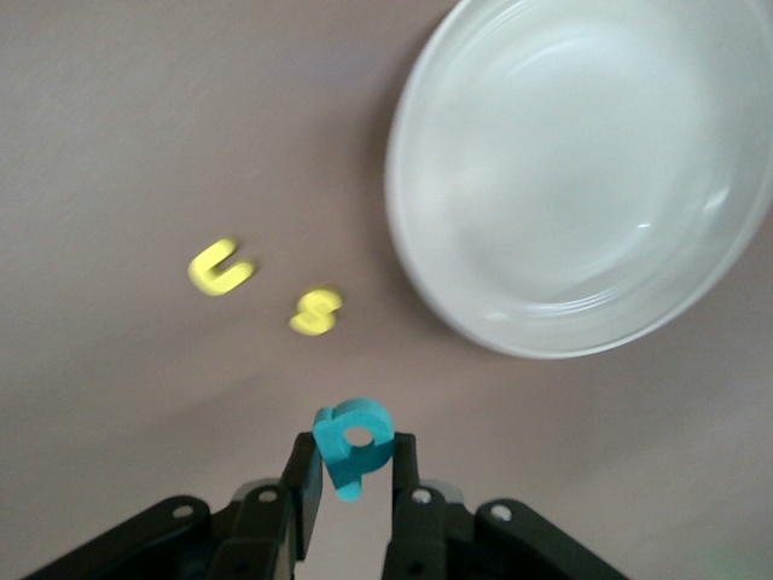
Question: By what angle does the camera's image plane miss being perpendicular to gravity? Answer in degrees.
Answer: 23 deg

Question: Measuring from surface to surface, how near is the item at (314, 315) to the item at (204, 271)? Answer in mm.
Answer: 28 millimetres

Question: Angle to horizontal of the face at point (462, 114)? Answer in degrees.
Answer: 8 deg

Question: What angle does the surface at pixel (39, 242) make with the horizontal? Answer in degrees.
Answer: 0 deg

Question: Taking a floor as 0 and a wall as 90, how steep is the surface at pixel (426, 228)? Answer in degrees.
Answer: 43 deg

